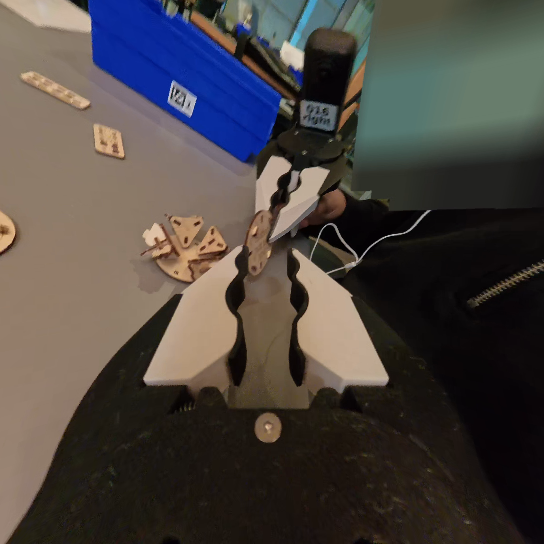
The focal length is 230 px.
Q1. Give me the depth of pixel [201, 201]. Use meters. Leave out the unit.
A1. 0.276

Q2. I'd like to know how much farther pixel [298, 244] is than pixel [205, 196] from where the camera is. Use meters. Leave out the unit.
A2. 0.053

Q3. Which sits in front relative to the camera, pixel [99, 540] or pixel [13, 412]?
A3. pixel [99, 540]

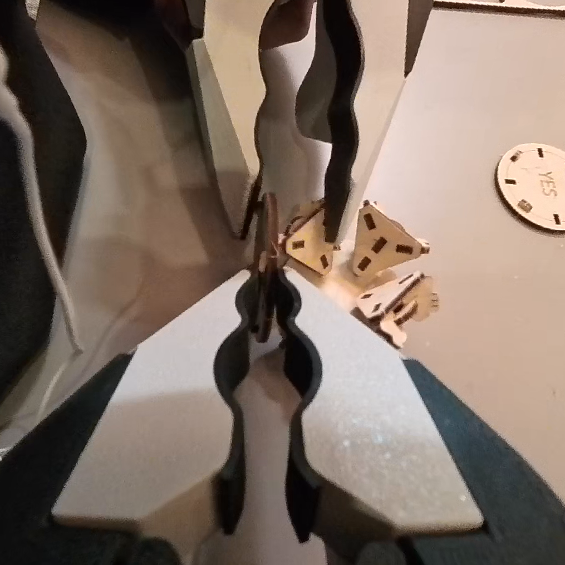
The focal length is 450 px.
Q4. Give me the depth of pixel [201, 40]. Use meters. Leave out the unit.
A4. 0.141

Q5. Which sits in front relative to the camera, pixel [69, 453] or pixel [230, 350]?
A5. pixel [69, 453]

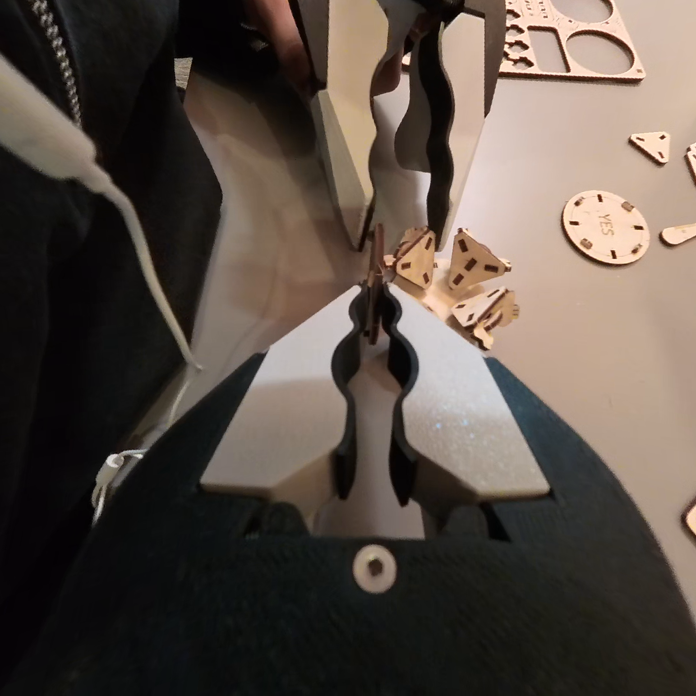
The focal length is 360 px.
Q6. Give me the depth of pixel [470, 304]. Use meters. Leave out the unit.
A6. 0.171

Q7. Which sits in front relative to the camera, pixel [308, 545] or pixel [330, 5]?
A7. pixel [308, 545]

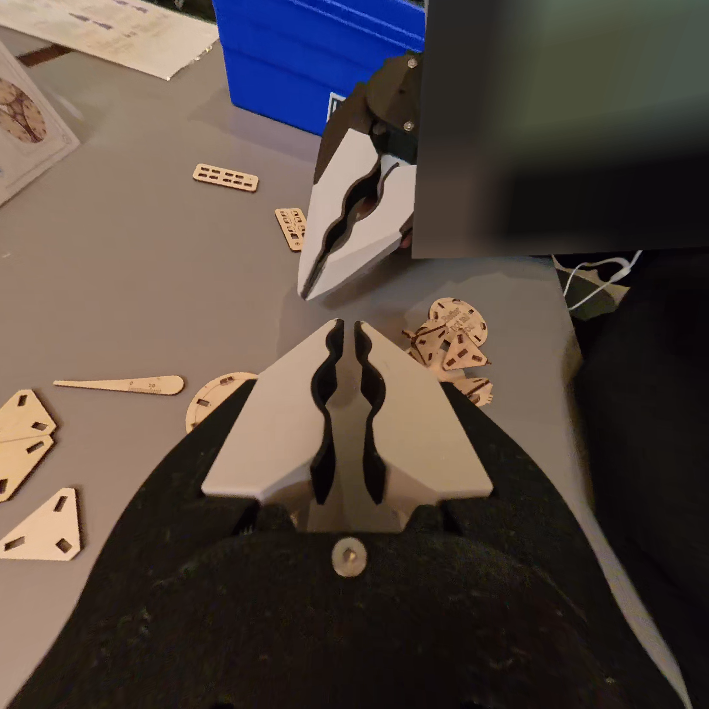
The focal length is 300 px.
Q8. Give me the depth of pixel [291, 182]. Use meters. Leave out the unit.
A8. 0.300

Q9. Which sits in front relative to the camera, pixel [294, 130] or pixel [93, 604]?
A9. pixel [93, 604]

